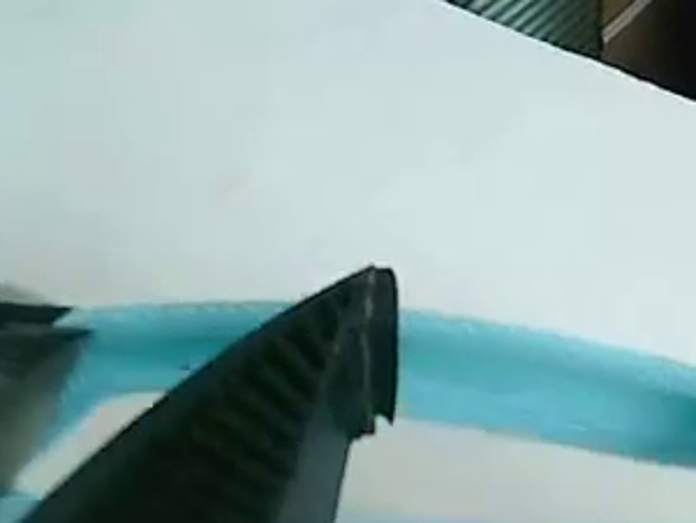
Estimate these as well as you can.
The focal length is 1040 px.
Work out whether the spot at pixel (687, 329) or the spot at pixel (35, 38) is the more distant one.
a: the spot at pixel (687, 329) b: the spot at pixel (35, 38)
=> b: the spot at pixel (35, 38)
Is the spot at pixel (267, 470) farther from the camera than the spot at pixel (609, 258), or is it the other way around?
a: the spot at pixel (609, 258) b: the spot at pixel (267, 470)
=> a: the spot at pixel (609, 258)
Given 40 cm, is the spot at pixel (637, 519) nearer the camera than that?
a: No b: Yes
=> b: Yes
Looking at this photo, what's the depth of the spot at pixel (54, 156)?
a: 102.0 cm b: 48.0 cm
=> b: 48.0 cm
